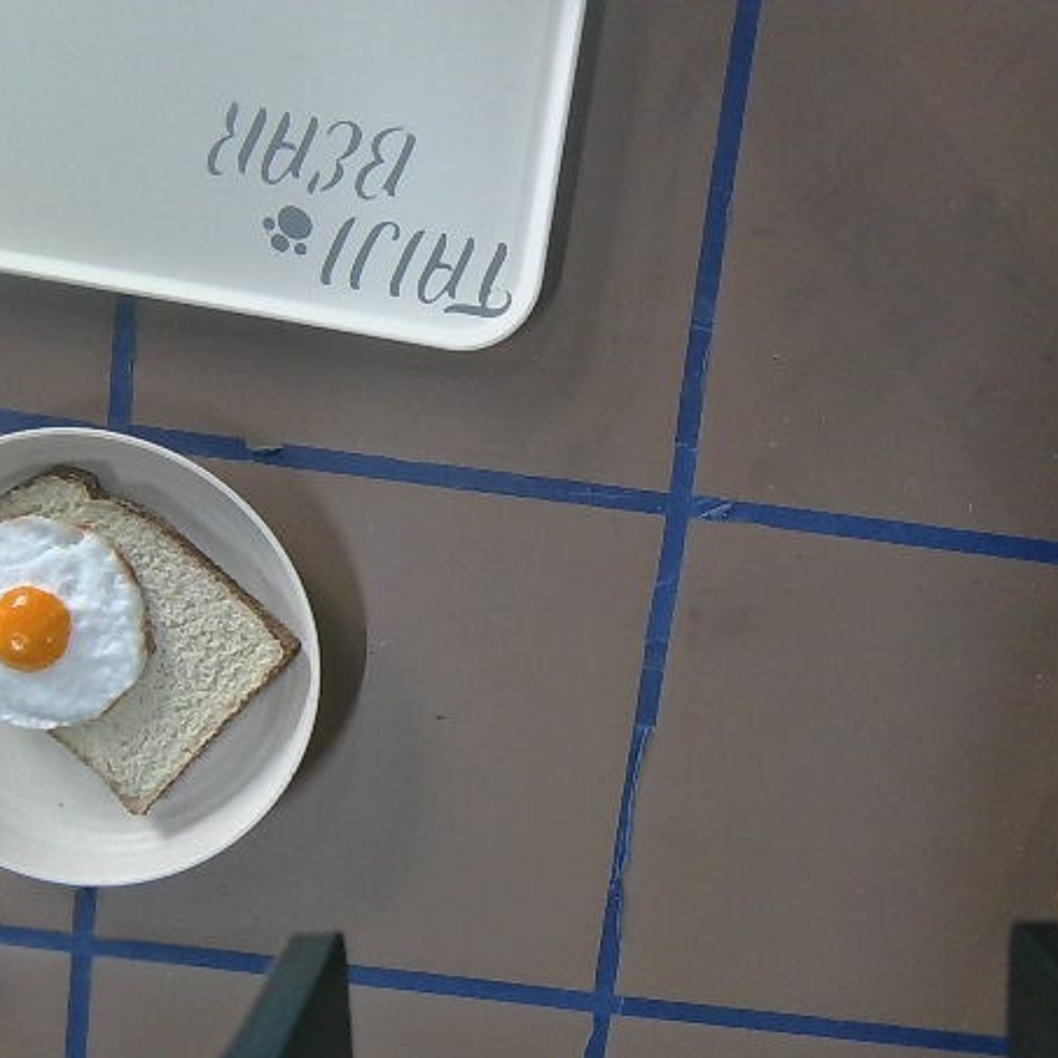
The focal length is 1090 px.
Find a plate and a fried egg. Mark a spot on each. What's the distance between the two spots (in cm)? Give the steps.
Plate: at (3, 788), depth ≈ 48.5 cm
Fried egg: at (33, 608), depth ≈ 44.8 cm
Offset across the image ≈ 8.9 cm
Depth offset = 48.5 − 44.8 = 3.7 cm
Distance = √(offset across the image² + depth offset²) = √(8.9² + 3.7²) = 9.6 cm
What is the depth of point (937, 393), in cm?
46.9
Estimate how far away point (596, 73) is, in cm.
44.8
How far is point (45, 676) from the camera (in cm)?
45.5
